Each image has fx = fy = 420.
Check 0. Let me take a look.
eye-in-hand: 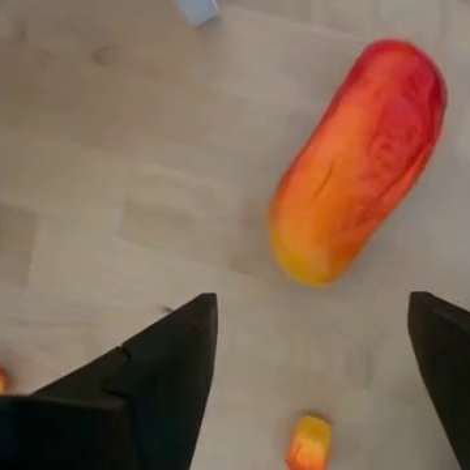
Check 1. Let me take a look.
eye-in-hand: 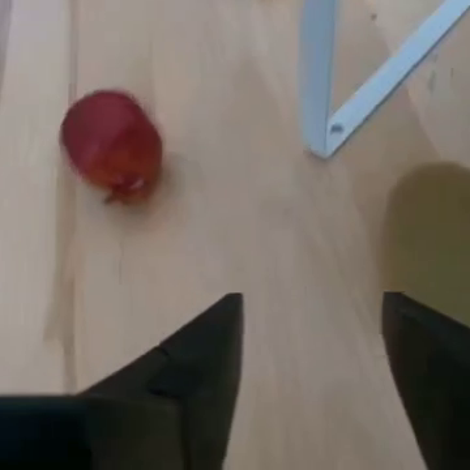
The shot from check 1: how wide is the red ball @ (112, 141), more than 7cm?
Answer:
nope
